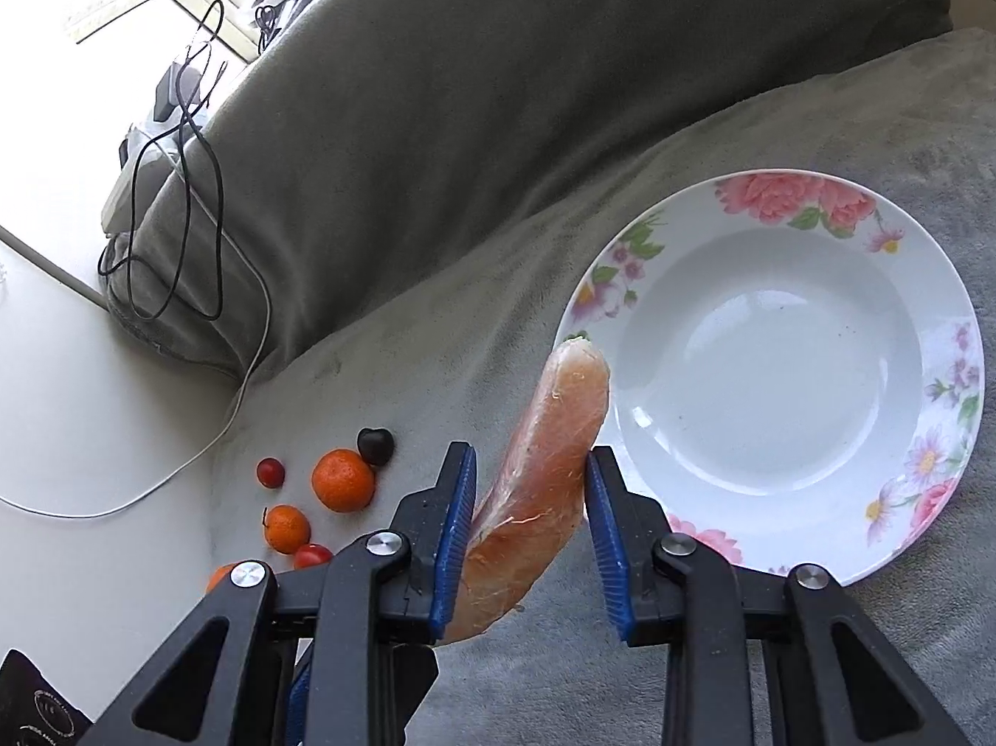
[request] Exceeds 1 centimetre in width: the peeled pomelo segment? Write 1 for yes and 0 for no.
[reply] 1
[request] Is the peeled pomelo segment or is the floral plate the farther one from the camera?
[reply] The floral plate is the farther one.
